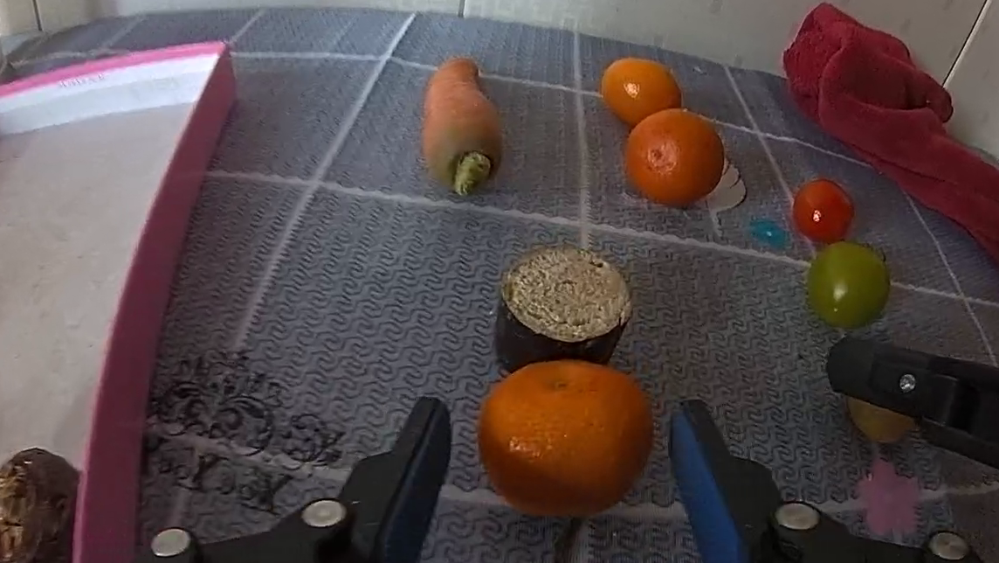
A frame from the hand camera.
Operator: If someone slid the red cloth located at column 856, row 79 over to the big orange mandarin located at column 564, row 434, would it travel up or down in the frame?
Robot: down
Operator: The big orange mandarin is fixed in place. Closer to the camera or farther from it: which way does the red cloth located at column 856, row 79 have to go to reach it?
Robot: closer
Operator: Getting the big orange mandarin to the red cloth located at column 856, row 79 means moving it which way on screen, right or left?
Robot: right
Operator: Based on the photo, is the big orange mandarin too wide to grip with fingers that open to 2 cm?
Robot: yes
